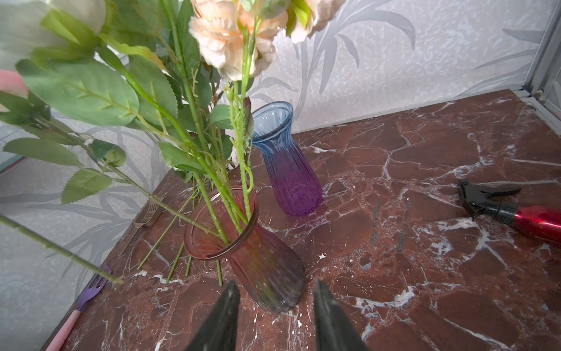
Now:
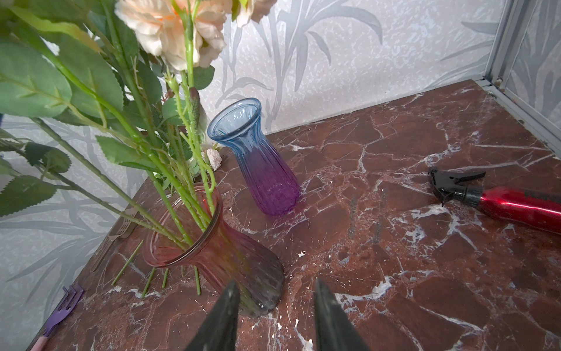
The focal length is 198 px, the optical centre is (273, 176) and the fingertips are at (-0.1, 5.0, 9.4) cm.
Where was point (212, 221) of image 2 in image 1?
[251, 221]
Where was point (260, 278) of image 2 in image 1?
[283, 276]
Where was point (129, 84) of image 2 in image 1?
[186, 92]
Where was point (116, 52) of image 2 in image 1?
[178, 63]
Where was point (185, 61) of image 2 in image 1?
[241, 73]
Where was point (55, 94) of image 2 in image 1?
[127, 106]
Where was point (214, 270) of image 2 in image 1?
[245, 265]
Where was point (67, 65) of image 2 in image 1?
[136, 80]
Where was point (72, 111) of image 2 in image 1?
[138, 120]
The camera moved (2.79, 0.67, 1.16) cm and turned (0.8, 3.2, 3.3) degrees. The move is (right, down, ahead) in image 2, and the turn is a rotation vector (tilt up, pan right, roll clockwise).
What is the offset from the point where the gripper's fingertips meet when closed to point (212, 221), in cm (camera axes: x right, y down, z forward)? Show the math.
Match in image 1: (251, 221)
Lens distortion: small
With the camera's turn undone = (251, 221) rotated by (-0.8, -3.2, -3.3) degrees = (242, 226)
Shift in x = 242 - 212 = 30 px
Pixels from centre = 242 - 273 = -31 px
Depth = (focal length * move right - pixels from centre * move ahead) / shift = (198 * 2.79 - (-31) * 1.16) / 30 = (552.42 - (-35.96)) / 30 = 588.38 / 30 = 19.6 cm
Right of the camera: about -6.0 cm
Down from the camera: about 4.1 cm
From the fingertips = (right, down, depth) - fingertips = (-6.0, 4.1, 19.6) - (-0.1, 5.0, 9.4) = (-5.9, -0.9, 10.2) cm
Would closing now pinch that exact spot? no
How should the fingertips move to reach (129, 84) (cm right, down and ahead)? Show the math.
Match in image 1: (186, 92)
Lens distortion: small
With the camera's turn undone = (186, 92) rotated by (-0.8, -3.2, -3.3) degrees = (168, 99)
Shift in x = 168 - 129 = 39 px
Pixels from centre = 168 - 273 = -105 px
Depth = (focal length * move right - pixels from centre * move ahead) / shift = (198 * 2.79 - (-105) * 1.16) / 39 = (552.42 - (-121.8)) / 39 = 674.22 / 39 = 17.3 cm
Right of the camera: about -12.5 cm
Down from the camera: about -7.6 cm
From the fingertips = (right, down, depth) - fingertips = (-12.5, -7.6, 17.3) - (-0.1, 5.0, 9.4) = (-12.4, -12.6, 7.9) cm
Would closing now pinch that exact spot? no
